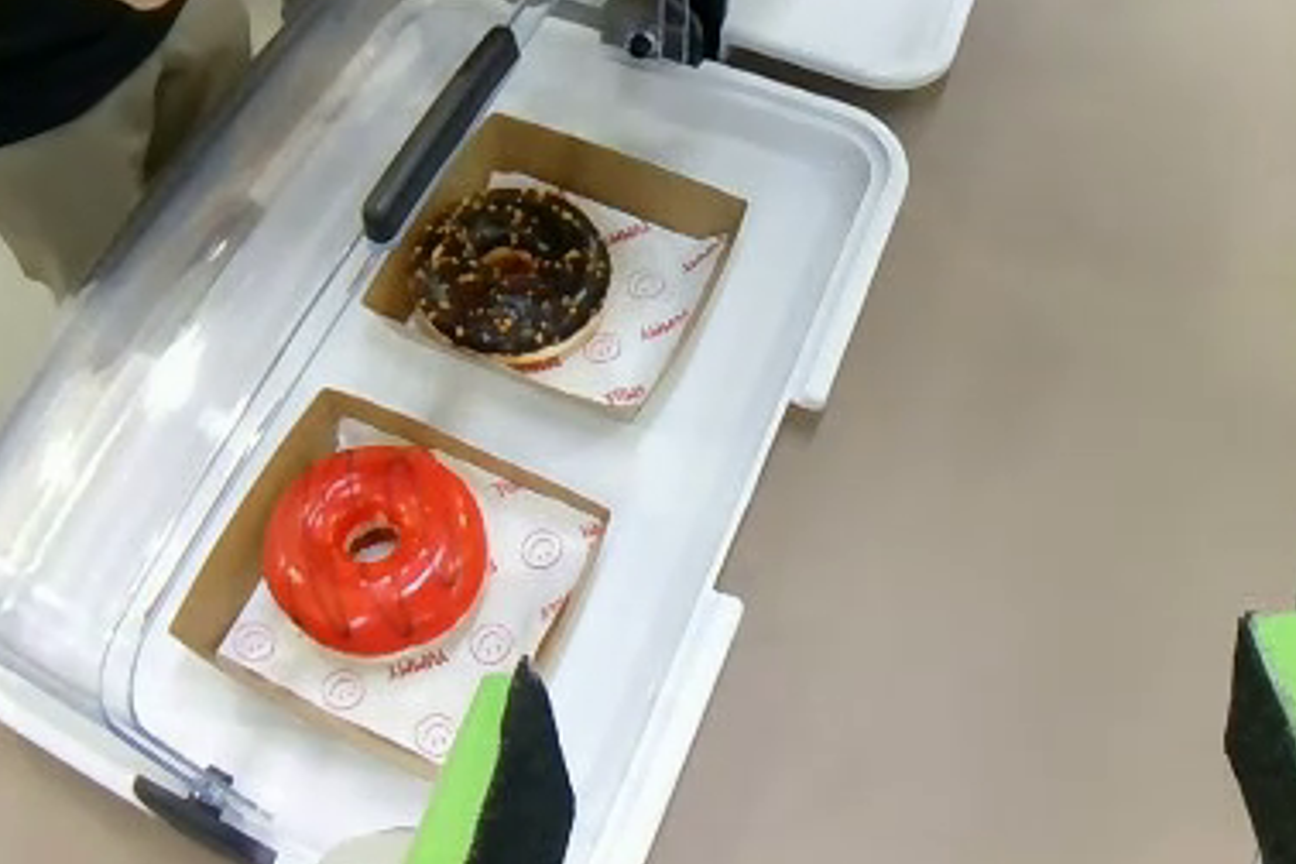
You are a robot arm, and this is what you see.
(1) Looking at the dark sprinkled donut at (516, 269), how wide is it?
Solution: approximately 3.6 inches
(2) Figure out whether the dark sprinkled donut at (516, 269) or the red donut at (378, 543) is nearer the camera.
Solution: the red donut
